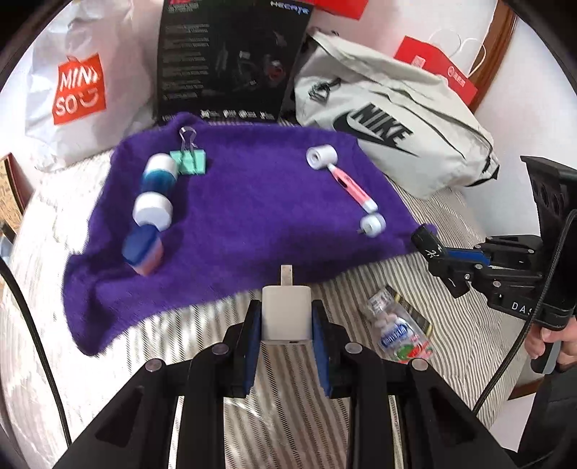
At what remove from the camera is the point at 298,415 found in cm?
13.5

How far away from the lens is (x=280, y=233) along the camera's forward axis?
0.22 m

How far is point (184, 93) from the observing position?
24.8cm

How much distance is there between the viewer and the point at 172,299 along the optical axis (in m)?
0.14

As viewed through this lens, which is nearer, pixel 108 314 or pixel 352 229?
pixel 108 314

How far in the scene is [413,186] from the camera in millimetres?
321

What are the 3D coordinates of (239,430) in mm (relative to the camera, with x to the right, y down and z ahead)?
(-33, 132, 120)

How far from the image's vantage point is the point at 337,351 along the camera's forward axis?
78mm

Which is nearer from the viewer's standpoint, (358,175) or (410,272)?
(410,272)

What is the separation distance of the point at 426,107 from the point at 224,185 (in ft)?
1.09

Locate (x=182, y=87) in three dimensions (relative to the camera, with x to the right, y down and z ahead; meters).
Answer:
(-0.154, -0.243, 0.239)

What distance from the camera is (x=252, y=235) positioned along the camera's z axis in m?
0.21

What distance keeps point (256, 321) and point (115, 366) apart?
135mm

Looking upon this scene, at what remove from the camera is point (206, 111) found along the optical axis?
29.1cm

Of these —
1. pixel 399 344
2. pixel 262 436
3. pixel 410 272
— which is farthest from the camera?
pixel 410 272

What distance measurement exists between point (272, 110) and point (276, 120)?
23 millimetres

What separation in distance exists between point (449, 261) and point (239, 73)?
0.36 m

